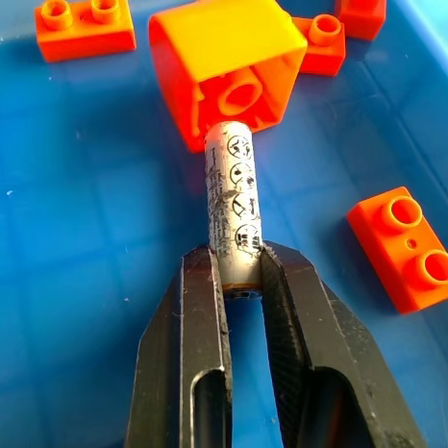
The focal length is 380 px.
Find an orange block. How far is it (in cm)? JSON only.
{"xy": [74, 31], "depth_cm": 13.1}
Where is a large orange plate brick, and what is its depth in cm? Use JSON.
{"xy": [418, 273], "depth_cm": 9.8}
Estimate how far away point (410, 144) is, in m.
0.128
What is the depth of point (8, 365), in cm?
10.3
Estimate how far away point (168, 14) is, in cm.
10.3
